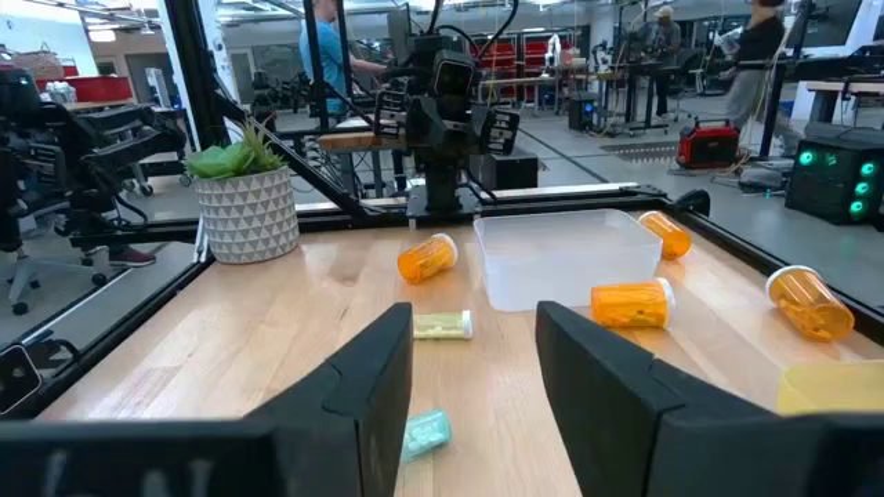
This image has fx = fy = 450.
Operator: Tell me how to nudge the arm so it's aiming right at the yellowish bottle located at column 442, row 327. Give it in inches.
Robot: Left: 0.3 in, then down: 6.5 in.
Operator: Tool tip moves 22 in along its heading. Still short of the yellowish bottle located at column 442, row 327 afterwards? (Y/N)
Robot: N.
